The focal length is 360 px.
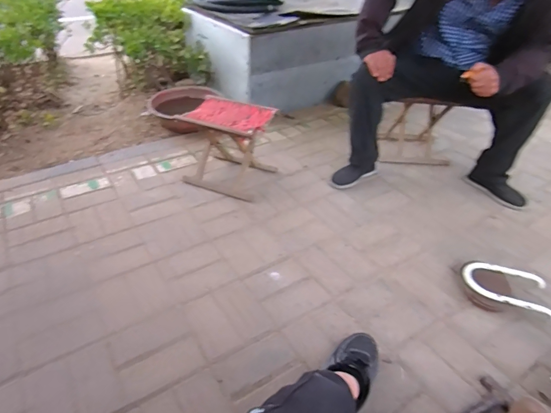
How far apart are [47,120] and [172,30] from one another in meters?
0.84

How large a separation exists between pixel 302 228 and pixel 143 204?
59.8cm

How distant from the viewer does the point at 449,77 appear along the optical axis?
134.6 cm

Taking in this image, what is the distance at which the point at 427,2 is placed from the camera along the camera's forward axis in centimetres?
124.9

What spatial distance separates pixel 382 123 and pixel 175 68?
4.312 ft

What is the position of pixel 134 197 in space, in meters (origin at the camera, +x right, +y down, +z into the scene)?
(-0.549, -0.036, 1.343)

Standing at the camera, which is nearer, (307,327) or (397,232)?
(307,327)

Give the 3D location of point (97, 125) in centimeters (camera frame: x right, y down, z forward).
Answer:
(-96.5, -43.6, 184.8)

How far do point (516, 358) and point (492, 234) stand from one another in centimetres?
47.9

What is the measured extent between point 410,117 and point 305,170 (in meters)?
0.56

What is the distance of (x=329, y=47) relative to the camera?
184.2cm

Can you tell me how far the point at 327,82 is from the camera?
2.02m

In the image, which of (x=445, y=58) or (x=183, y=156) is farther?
(x=183, y=156)

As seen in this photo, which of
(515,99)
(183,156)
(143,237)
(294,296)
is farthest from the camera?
(183,156)

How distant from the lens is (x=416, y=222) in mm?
1309

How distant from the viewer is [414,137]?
1.71m

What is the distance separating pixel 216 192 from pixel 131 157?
486mm

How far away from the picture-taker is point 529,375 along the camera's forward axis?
0.90 metres

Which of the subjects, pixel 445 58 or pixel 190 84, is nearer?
pixel 445 58

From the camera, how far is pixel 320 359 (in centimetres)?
87.9

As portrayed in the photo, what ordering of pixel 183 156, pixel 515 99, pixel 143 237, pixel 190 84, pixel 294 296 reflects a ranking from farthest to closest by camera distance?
1. pixel 190 84
2. pixel 183 156
3. pixel 515 99
4. pixel 143 237
5. pixel 294 296

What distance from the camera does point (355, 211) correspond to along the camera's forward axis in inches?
52.70

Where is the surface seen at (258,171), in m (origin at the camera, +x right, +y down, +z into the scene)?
(-0.074, -0.147, 1.509)
